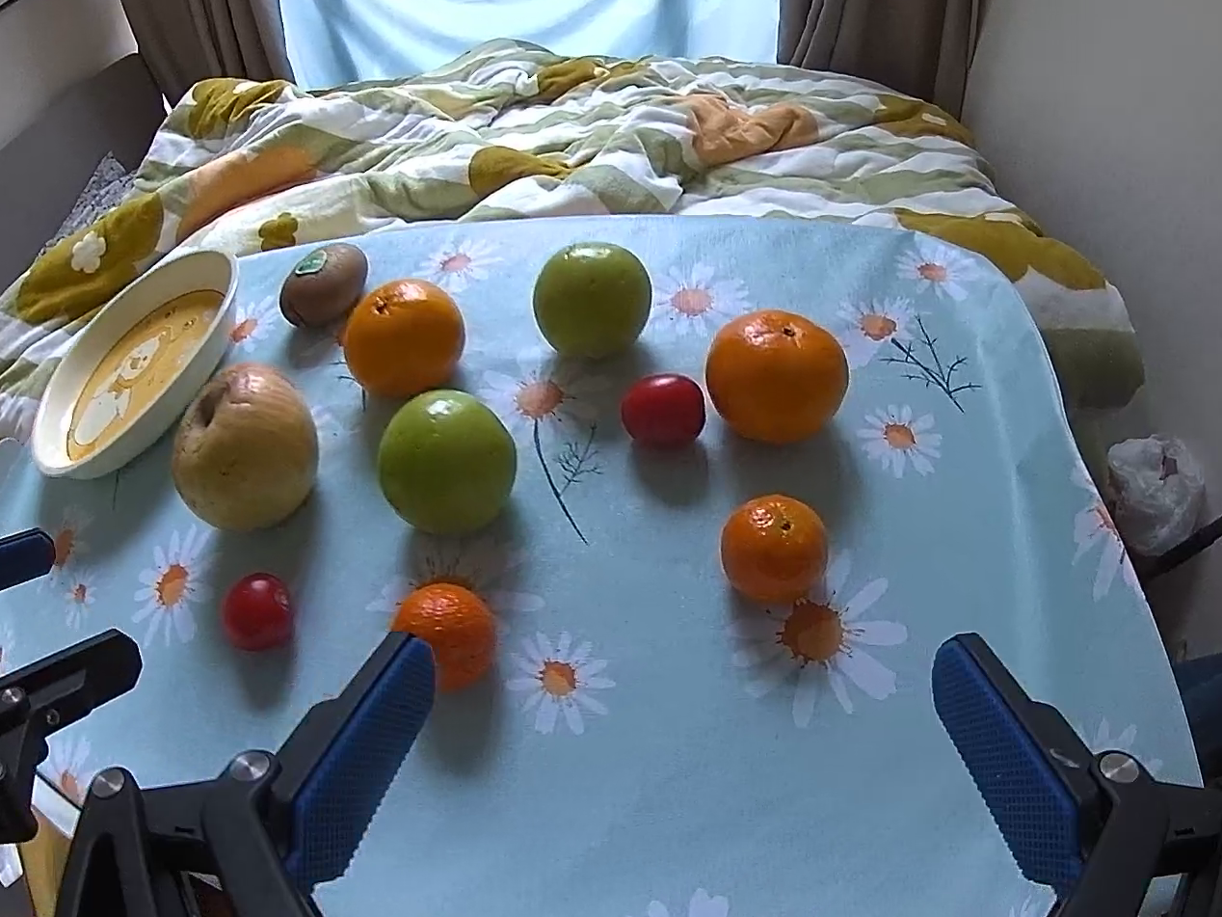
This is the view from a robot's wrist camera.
To carry the shiny red tomato at (x=662, y=410) over to the worktop at (x=871, y=875), should the arm head toward the left side of the frame? Answer: No.
Splitting the image down the middle and listing items per half, on which half's list, right or left, does the worktop at (x=871, y=875) appear? Answer: Right.
If the image is covered over from the top downward, is the worktop at (x=871, y=875) hidden before the shiny red tomato at (x=662, y=410)? Answer: No.
Suppose the worktop at (x=871, y=875) were placed in the shiny red tomato at (x=662, y=410)'s spot. Would it appear larger in the camera image than it does now? Answer: No.
